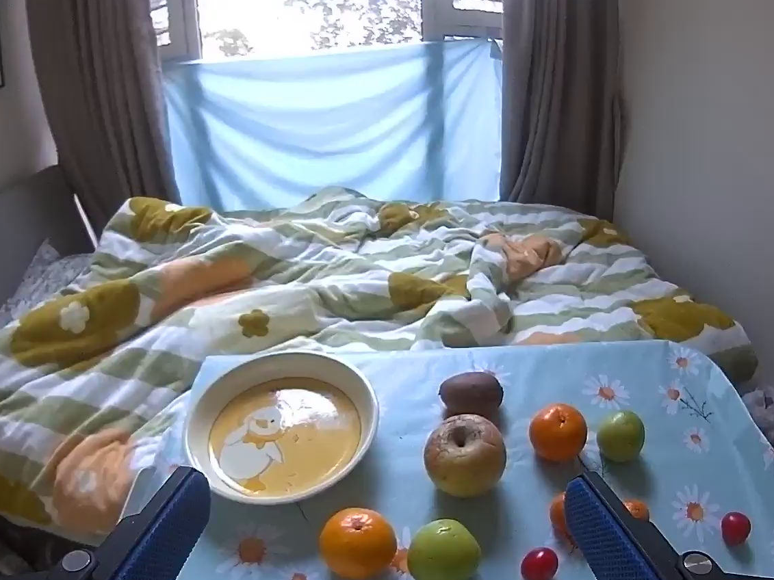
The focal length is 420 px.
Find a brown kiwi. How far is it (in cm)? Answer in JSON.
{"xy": [471, 391], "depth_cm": 42.6}
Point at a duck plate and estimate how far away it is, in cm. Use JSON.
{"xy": [201, 426], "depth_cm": 41.3}
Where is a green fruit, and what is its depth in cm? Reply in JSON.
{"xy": [442, 552], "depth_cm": 27.7}
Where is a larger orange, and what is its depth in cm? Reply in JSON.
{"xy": [358, 543], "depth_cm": 28.7}
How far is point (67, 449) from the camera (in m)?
0.613
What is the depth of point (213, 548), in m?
0.323
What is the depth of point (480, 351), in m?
0.523
